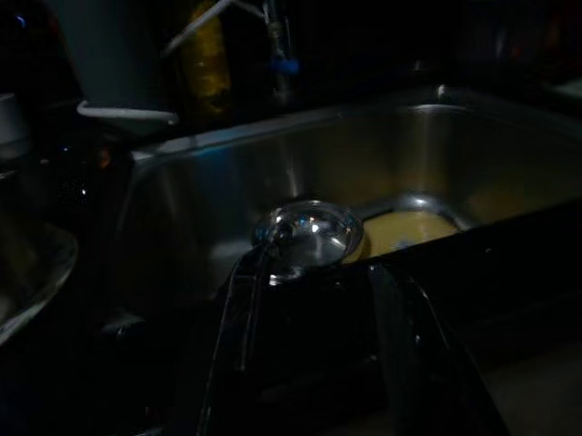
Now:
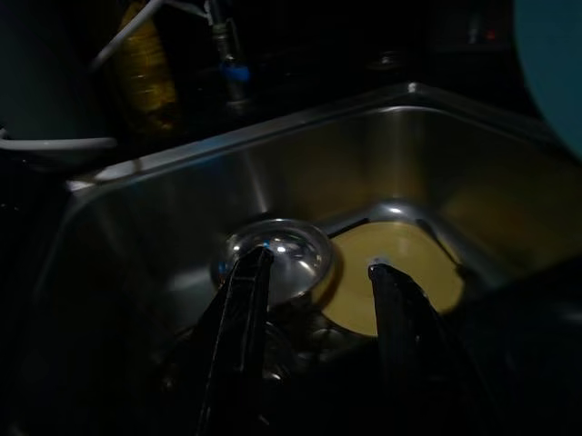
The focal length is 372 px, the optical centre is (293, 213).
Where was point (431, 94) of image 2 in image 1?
[459, 95]
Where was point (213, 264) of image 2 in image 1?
[253, 236]
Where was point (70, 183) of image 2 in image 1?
[134, 153]
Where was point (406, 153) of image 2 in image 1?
[432, 148]
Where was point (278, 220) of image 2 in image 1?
[314, 201]
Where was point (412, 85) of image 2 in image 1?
[441, 88]
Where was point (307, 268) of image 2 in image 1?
[339, 243]
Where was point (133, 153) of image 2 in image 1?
[190, 131]
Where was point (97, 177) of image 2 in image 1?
[158, 149]
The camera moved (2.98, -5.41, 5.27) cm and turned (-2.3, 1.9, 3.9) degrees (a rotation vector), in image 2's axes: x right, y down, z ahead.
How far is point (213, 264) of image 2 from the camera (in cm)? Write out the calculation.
Match in image 1: (253, 236)
Lens distortion: small
Without the rotation = (253, 236) rotated by (2.3, -1.9, -3.9) degrees = (242, 224)
Shift in y = 224 − 264 = -40 px
Pixels from centre = 224 − 213 = 11 px
Depth = (focal length × move down − pixels from centre × move ahead) / shift = (372 × (-5.41) − 11 × 5.27) / (-40) = (-2012.52 − 57.97) / (-40) = -2070.49 / (-40) = 51.8 cm
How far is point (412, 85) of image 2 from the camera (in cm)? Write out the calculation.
Match in image 1: (441, 88)
Lens distortion: small
Without the rotation = (441, 88) rotated by (2.3, -1.9, -3.9) degrees = (420, 63)
Shift in y = 63 − 85 = -22 px
Pixels from centre = 63 − 213 = -150 px
Depth = (focal length × move down − pixels from centre × move ahead) / shift = (372 × (-5.41) − (-150) × 5.27) / (-22) = (-2012.52 − (-790.5)) / (-22) = -1222.02 / (-22) = 55.5 cm
